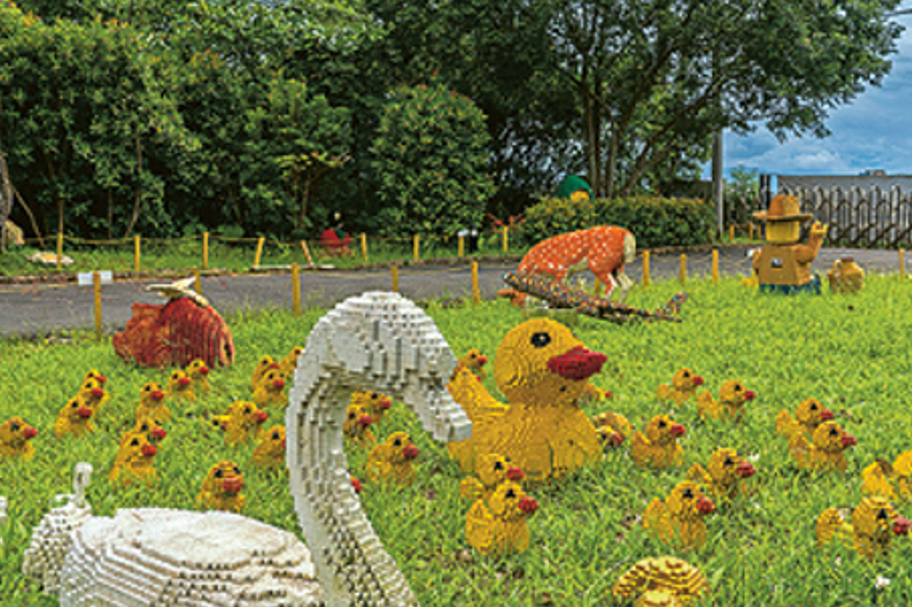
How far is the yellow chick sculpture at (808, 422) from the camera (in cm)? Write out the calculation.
Opposite edges: (778, 434), (827, 408)
True size: about 26.5 cm
Size in the image = sqrt((827 - 778)^2 + (434 - 408)^2) = 55 px
Focal length: about 820 px
Distance from the camera = focal length * true size / size in the image = 820 * 26.5 / 55 = 395.1 cm
